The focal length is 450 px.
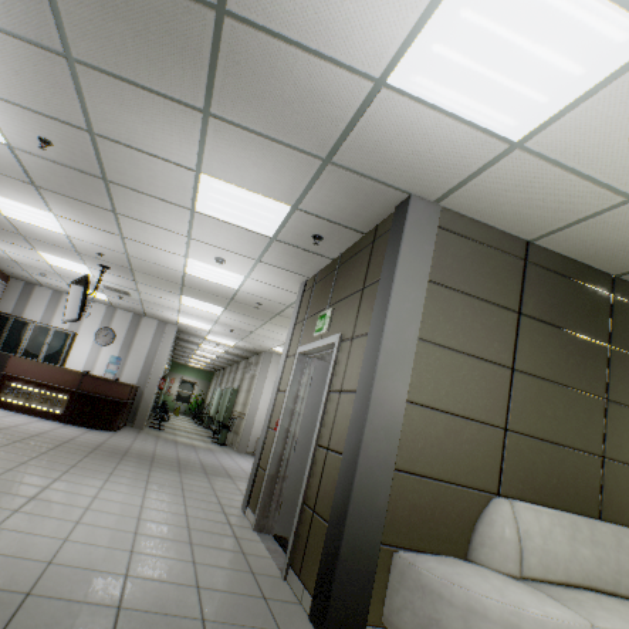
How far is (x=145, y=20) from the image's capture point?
2643 millimetres

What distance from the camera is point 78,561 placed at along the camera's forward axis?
10.6 feet

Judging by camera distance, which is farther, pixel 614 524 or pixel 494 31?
pixel 614 524

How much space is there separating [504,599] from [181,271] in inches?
270

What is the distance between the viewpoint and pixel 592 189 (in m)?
3.19

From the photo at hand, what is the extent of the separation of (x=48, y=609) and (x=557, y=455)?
12.2 feet

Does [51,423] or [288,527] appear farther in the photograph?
[51,423]

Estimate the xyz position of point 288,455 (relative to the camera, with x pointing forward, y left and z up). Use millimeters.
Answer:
(5557, 310, -1673)

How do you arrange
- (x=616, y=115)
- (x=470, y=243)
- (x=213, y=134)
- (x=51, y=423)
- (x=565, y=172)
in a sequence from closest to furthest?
(x=616, y=115) < (x=565, y=172) < (x=213, y=134) < (x=470, y=243) < (x=51, y=423)

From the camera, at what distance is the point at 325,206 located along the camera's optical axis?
4.39m

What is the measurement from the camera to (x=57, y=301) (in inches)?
540

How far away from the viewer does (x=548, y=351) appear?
3997mm

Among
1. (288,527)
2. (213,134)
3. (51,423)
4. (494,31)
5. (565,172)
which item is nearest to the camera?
(494,31)

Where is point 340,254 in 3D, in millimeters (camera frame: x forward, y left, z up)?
(5409, -303, 727)

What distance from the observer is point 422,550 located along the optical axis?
11.0 feet

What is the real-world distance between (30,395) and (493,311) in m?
10.3

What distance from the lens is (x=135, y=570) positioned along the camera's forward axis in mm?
3343

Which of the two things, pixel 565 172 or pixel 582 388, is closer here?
pixel 565 172

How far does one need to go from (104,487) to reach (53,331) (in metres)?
9.22

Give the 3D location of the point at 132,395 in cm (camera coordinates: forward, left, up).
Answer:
(1296, 515, -225)

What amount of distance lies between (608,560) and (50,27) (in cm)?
548

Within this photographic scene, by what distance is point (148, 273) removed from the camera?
8.77 m

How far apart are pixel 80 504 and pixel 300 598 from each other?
243 centimetres
